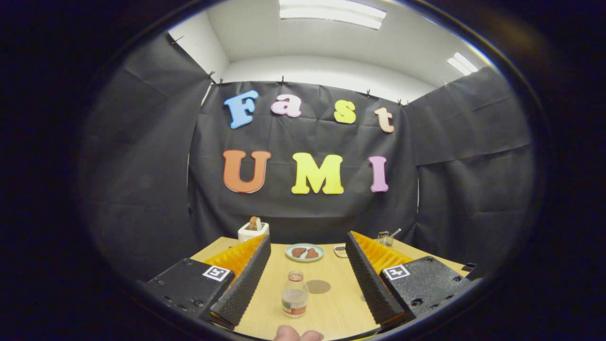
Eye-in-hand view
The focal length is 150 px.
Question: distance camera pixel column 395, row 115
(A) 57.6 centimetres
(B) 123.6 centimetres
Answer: (B)

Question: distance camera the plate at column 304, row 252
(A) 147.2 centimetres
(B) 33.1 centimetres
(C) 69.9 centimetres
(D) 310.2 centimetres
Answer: (C)

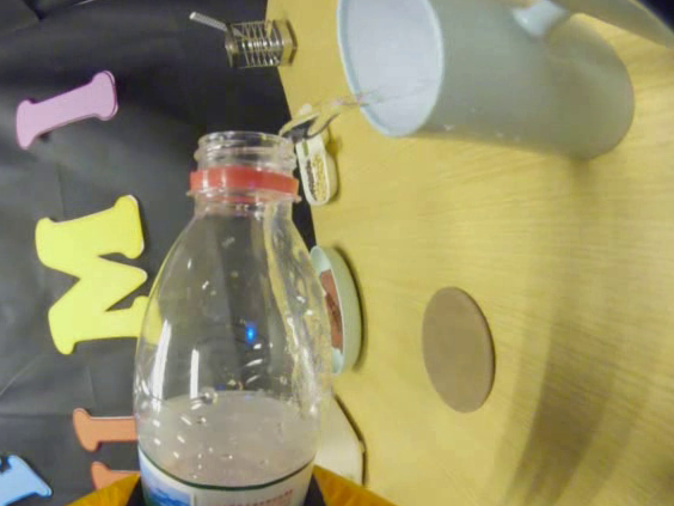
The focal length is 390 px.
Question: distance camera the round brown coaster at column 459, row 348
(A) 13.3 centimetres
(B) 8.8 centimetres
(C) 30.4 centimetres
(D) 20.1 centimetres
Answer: (C)

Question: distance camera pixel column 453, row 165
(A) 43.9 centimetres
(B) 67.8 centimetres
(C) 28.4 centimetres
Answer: (C)

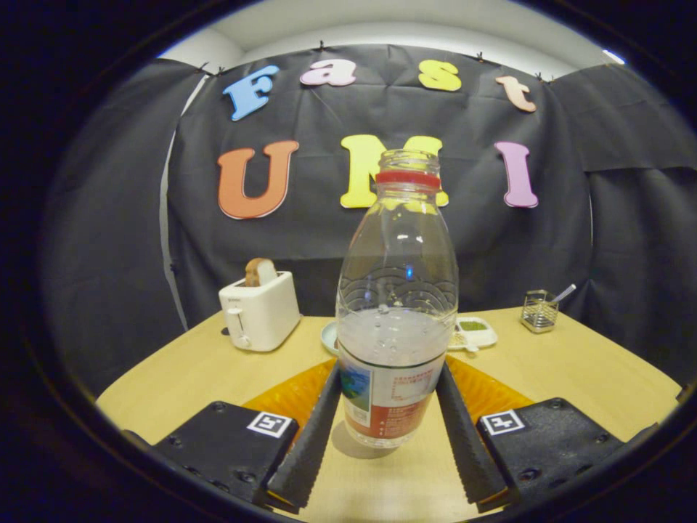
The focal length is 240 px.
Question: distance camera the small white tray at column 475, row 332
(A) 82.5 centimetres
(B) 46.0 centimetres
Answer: (B)

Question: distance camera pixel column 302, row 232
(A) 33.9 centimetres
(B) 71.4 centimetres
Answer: (B)

